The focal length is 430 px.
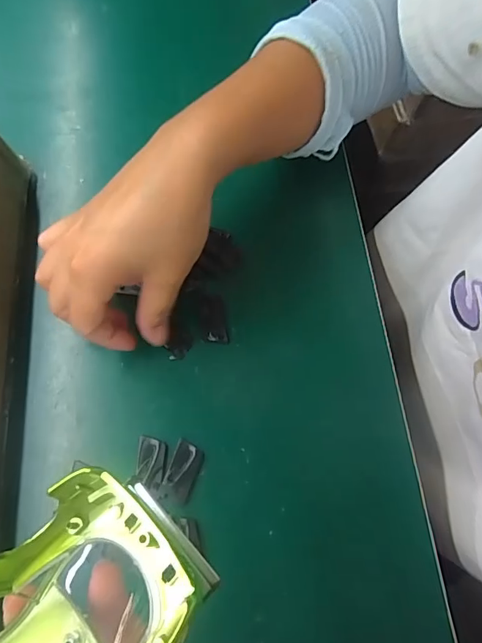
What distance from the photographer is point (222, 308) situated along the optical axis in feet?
0.962

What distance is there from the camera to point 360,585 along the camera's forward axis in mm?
244

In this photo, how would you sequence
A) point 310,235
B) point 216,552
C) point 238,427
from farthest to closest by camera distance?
point 310,235, point 238,427, point 216,552

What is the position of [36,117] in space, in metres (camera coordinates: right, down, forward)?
(-0.160, -0.157, 0.324)

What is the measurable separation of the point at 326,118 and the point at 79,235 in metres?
0.164

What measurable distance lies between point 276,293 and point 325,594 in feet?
0.591

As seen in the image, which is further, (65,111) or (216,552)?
(65,111)

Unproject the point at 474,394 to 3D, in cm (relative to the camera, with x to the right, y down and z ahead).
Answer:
(14.3, 4.5, 28.1)

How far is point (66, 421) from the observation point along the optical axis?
0.841 feet

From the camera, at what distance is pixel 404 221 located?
30.8 cm

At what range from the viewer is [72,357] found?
0.269m

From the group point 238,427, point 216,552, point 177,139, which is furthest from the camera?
point 238,427

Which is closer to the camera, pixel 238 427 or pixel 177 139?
pixel 177 139

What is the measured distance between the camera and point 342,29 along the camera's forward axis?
0.838 ft

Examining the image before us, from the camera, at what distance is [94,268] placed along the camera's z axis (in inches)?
8.02

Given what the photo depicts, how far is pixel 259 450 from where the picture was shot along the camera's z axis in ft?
0.857

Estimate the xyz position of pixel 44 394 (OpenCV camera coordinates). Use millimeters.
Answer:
(-124, 45, 261)

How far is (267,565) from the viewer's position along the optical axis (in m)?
0.241

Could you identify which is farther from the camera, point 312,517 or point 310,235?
point 310,235

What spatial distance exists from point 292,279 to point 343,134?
0.320ft

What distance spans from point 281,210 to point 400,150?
0.795 ft

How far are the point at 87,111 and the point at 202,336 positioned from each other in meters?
0.202

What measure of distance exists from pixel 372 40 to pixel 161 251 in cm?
18.3
